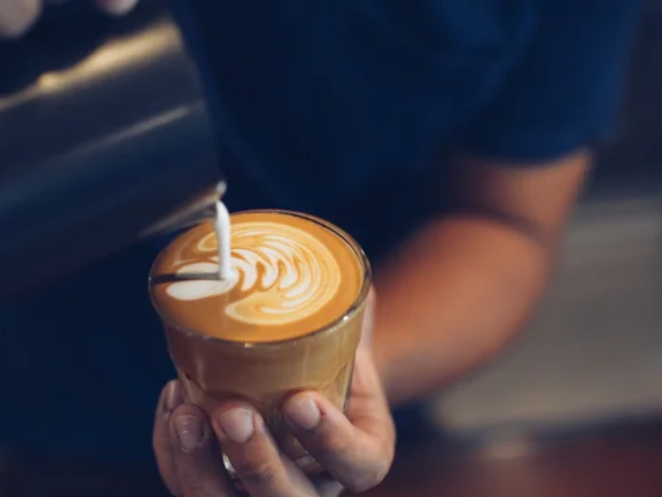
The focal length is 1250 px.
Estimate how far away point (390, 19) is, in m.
0.632
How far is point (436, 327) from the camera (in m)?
0.667
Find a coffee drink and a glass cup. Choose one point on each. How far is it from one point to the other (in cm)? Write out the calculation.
Coffee drink: at (264, 314), depth ≈ 47.9 cm
Glass cup: at (271, 362), depth ≈ 47.0 cm
Offset in the image plane ≈ 1.8 cm
Depth offset = 47.9 - 47.0 = 0.9 cm
Total distance = sqrt(offset in the image plane^2 + depth offset^2) = sqrt(1.8^2 + 0.9^2) = 2.0 cm
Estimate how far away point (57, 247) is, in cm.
46.6
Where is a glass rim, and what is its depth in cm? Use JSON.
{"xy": [303, 336], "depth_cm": 46.5}
